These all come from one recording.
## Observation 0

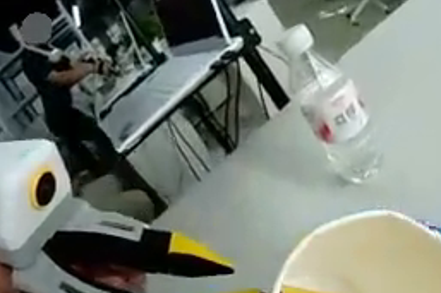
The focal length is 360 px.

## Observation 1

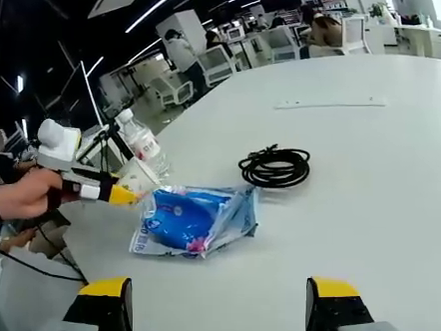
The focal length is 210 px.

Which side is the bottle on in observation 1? Left.
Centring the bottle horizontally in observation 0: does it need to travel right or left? Left.
